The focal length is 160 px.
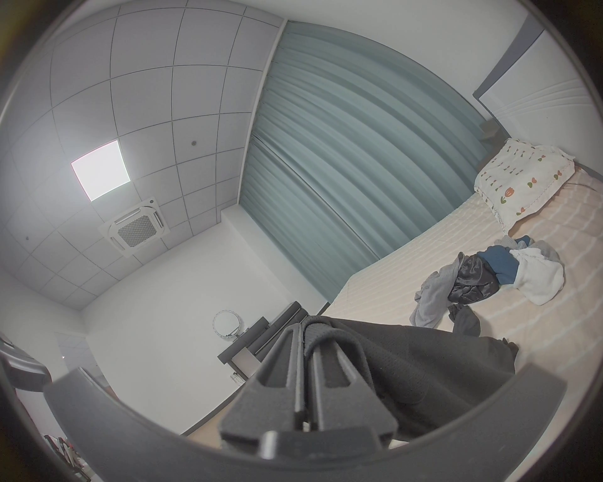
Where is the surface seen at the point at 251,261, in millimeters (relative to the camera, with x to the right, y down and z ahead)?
(-1009, 418, 3204)

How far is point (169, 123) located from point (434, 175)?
264.9cm

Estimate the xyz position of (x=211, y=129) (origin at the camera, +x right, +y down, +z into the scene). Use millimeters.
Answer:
(-1151, -1432, 1665)

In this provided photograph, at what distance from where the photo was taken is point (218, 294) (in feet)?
8.901

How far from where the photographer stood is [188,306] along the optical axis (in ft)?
7.964

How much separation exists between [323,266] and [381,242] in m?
1.117

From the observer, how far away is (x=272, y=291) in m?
3.057

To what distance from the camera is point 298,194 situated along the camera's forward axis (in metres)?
2.178

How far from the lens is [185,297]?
2475 millimetres

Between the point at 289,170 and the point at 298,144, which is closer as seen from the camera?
the point at 298,144

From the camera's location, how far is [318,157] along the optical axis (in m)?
1.704

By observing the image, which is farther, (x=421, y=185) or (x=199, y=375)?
(x=199, y=375)

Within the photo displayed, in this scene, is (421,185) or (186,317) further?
(186,317)

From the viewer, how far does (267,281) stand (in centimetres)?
312.1

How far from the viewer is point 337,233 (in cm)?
207.2

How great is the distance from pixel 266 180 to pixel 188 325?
2821 millimetres

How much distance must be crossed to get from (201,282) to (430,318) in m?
3.284

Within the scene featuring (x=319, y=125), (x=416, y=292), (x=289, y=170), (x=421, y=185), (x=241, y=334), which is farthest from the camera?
(x=241, y=334)

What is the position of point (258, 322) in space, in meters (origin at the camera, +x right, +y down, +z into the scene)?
(-0.697, 1.333, 2.451)

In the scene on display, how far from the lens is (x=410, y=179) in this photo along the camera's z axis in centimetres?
121.5

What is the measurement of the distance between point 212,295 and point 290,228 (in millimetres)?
1884

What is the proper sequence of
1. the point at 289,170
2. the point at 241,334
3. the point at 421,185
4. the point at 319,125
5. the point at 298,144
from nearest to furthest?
the point at 421,185 → the point at 319,125 → the point at 298,144 → the point at 289,170 → the point at 241,334

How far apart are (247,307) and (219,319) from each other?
55.8 centimetres
